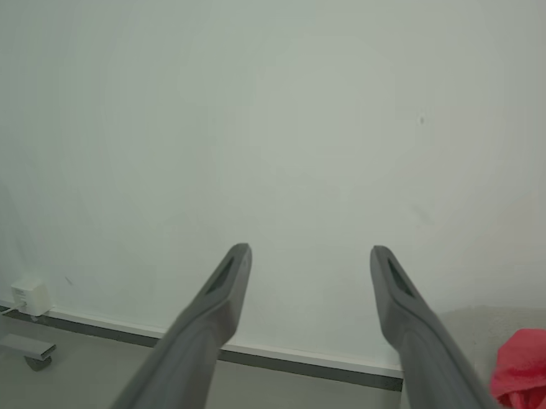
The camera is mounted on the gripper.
Q1. i need the depth for the point at [240, 352]
A1. 29.9 in

Q2. How distant is the point at [473, 275] from the point at [240, 352]?
A2. 22.7 in

Q3. The point at [523, 213] to the point at [268, 85], how far?
A3. 19.3 in

Q4. I want to know how far the point at [521, 395] is from the camera.
A4. 9.1 in

